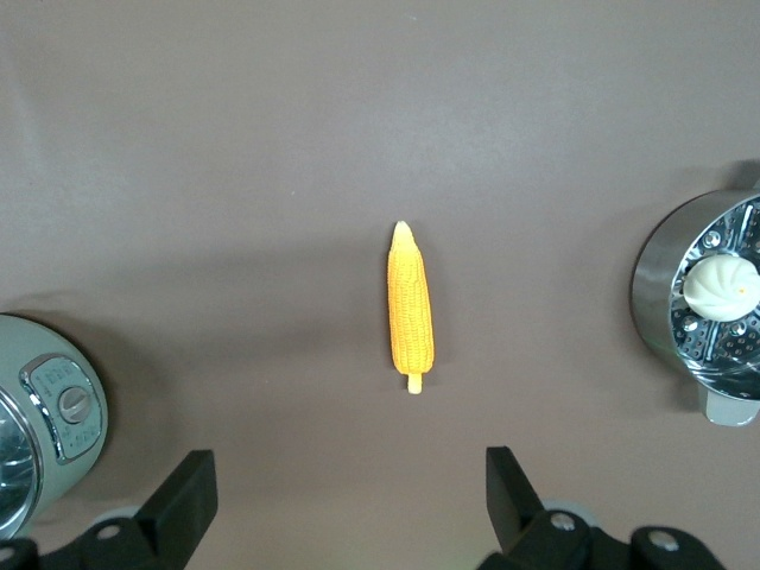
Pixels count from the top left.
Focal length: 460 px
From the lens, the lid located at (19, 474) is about 0.464 meters away.
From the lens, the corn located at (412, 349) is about 0.543 meters away.
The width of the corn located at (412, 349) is 0.046 meters.
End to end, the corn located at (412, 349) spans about 0.214 meters.
